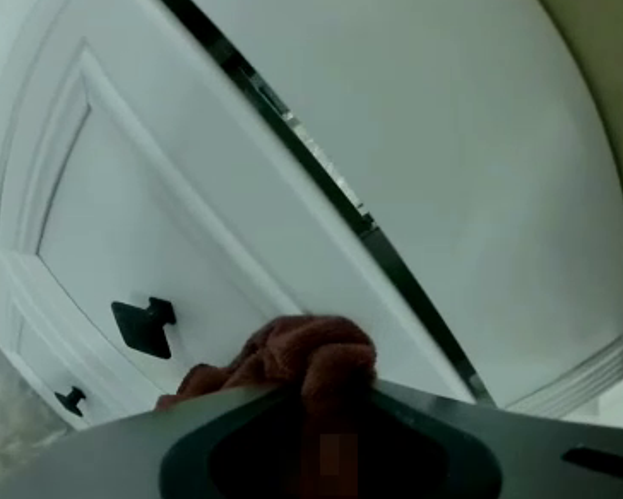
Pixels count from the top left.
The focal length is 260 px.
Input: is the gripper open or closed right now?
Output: closed on something
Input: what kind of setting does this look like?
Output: it looks like an indoor spot right up against some white cabinets or drawers.
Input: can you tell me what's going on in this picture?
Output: a gripper is holding a reddish-brown cloth in front of white panelled cabinetry with dark knobs and a dark gap along one edge.
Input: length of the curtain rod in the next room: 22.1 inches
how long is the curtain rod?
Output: 22.1 inches
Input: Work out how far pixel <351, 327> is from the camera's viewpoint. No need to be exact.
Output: approximately 9 cm
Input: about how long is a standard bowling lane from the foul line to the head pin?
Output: it's about 60 feet, or roughly 18.3 metres.
